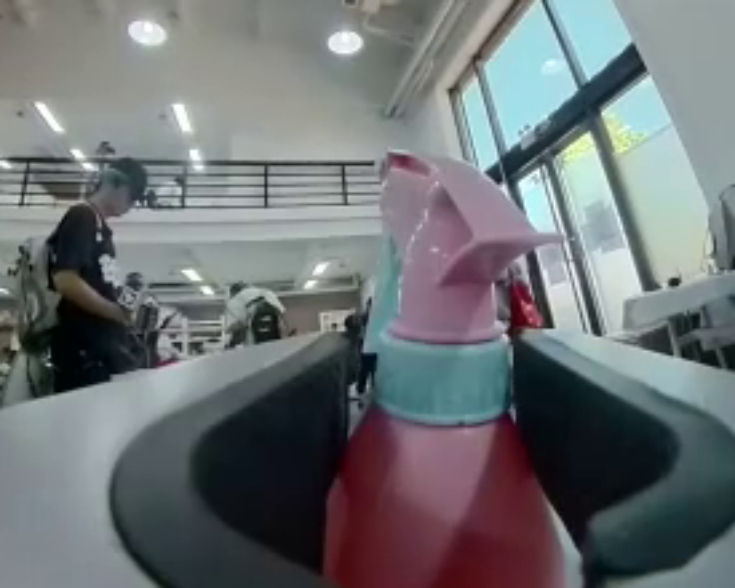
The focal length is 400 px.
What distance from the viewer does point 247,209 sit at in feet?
19.036

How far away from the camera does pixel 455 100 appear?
18.518 ft

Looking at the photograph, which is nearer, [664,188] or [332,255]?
[664,188]

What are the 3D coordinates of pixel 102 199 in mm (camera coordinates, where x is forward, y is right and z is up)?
(1442, -1032, 295)

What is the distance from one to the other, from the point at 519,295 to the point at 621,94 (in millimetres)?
2439

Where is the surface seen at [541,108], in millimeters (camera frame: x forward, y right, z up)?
(3886, 1949, 1992)

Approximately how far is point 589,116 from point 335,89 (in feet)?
14.780

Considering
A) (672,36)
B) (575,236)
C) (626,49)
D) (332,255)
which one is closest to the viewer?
(672,36)

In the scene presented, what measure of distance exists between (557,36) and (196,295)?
687.5 centimetres

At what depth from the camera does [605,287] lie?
12.003 feet

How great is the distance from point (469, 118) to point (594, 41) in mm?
2629

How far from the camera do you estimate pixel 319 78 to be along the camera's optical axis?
6.180 m

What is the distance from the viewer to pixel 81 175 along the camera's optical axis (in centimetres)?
573.3

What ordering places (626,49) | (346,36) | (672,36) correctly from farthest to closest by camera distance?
(346,36) > (626,49) > (672,36)

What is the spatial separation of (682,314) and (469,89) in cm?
450.0

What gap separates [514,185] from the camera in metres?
4.651

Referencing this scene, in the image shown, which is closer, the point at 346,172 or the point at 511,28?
the point at 511,28

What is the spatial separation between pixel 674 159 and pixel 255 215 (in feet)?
17.287

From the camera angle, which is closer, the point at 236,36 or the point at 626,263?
the point at 626,263

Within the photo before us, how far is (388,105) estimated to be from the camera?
631.7 centimetres

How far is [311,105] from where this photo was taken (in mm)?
6134

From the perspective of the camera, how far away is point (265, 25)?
5.532 m

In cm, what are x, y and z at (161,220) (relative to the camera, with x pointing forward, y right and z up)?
(549.6, -290.8, 87.6)
